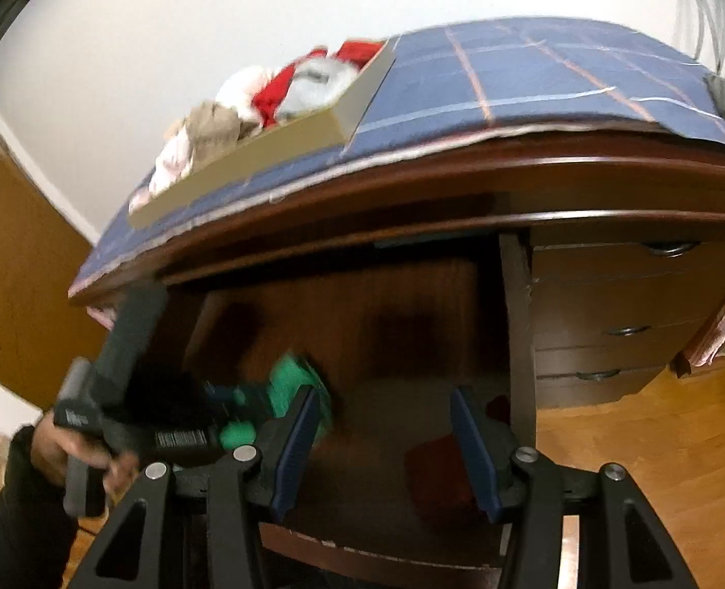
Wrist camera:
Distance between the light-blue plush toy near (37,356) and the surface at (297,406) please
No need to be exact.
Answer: There isn't a light-blue plush toy in this view.
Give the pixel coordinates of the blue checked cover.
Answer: (508,82)
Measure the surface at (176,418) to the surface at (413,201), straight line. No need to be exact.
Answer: My estimate is 19 centimeters.
